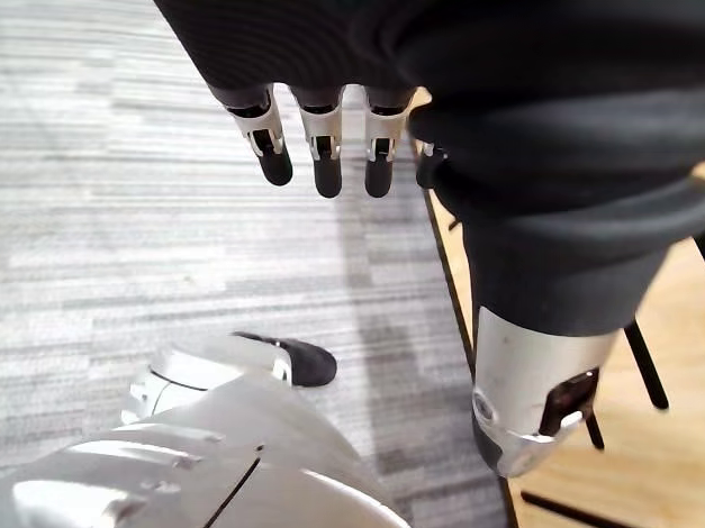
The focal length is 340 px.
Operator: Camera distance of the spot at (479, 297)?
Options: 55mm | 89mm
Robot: 89mm
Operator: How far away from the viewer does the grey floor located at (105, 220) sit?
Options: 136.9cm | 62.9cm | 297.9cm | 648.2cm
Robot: 62.9cm
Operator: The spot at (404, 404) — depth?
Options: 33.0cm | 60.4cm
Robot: 60.4cm
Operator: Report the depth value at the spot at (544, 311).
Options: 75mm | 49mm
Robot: 75mm
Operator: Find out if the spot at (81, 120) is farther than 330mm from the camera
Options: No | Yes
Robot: Yes
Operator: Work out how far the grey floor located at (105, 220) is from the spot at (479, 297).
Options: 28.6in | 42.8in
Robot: 28.6in
